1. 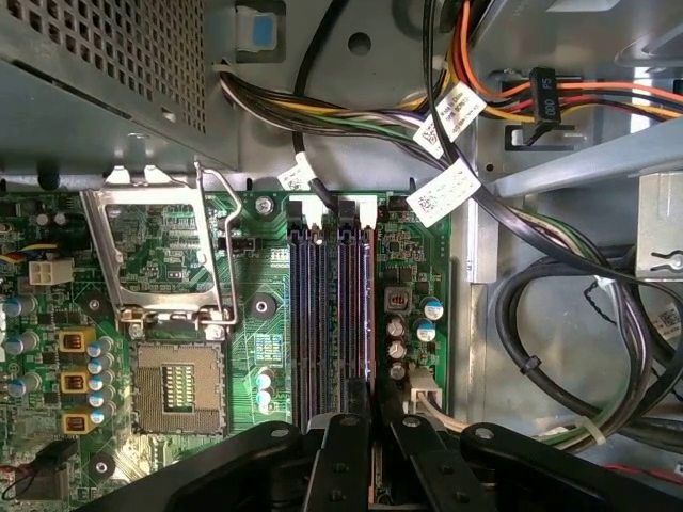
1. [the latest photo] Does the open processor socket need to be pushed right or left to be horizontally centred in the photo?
Right
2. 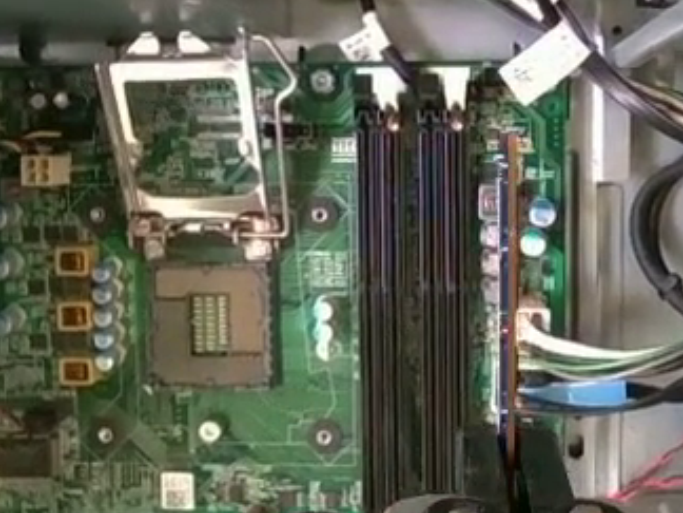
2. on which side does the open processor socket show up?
Left
